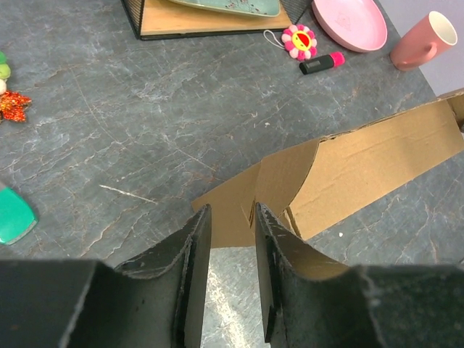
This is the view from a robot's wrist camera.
To drag the flower toy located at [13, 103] away from the centre of the photo, which way should it be pulled, right or left?
Answer: Left.
Would moving the gripper right in the camera's view bring it closer to the flower toy?
Answer: No.
